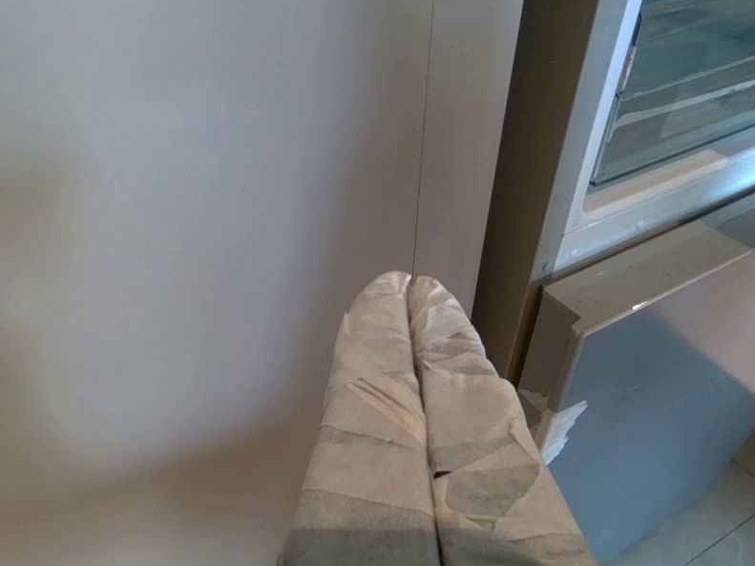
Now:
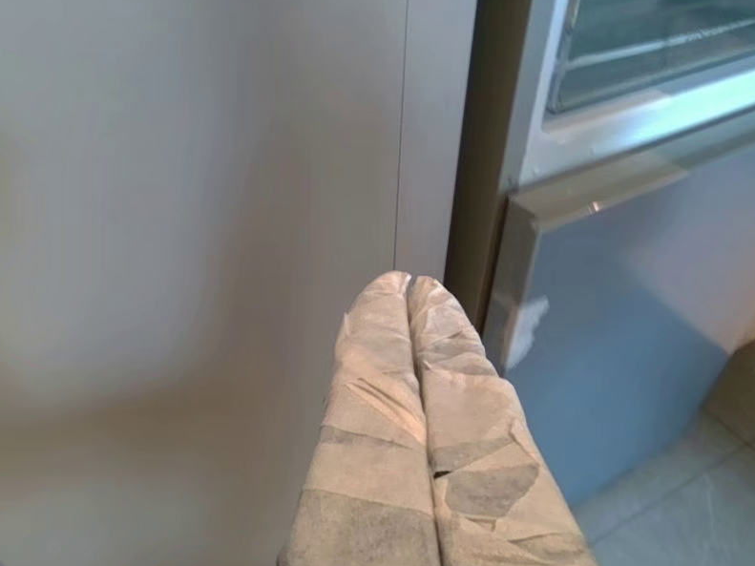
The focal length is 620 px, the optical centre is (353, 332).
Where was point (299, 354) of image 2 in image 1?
[294, 472]
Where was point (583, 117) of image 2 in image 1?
[629, 189]
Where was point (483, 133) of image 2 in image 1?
[514, 213]
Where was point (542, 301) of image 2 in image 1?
[580, 404]
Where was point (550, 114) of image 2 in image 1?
[593, 187]
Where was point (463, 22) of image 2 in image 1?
[496, 94]
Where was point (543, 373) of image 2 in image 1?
[575, 468]
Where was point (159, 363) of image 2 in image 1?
[123, 509]
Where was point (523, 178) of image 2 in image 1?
[559, 264]
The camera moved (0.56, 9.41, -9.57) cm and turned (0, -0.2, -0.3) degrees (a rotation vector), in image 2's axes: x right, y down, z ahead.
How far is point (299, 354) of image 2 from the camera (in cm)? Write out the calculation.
Same point in image 1: (294, 472)
Lens distortion: small
Without the rotation = (294, 472) rotated by (0, 0.2, 0.3) degrees = (295, 472)
Shift in y = 472 − 354 = 118 px
Pixels from centre = 472 − 332 = 140 px
Depth = (focal length × move down − pixels from centre × move ahead) / shift = (620 × 9.41 − 140 × (-9.57)) / 118 = (5834.2 − (-1339.8)) / 118 = 7174 / 118 = 60.8 cm
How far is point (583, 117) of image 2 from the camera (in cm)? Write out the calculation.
Same point in image 1: (629, 189)
Lens distortion: small
Without the rotation = (629, 189) rotated by (0, 0.2, 0.3) degrees = (632, 190)
Shift in y = 190 − 117 = 73 px
Pixels from centre = 190 − 332 = -142 px
Depth = (focal length × move down − pixels from centre × move ahead) / shift = (620 × 9.41 − (-142) × (-9.57)) / 73 = (5834.2 − 1358.94) / 73 = 4475.26 / 73 = 61.3 cm
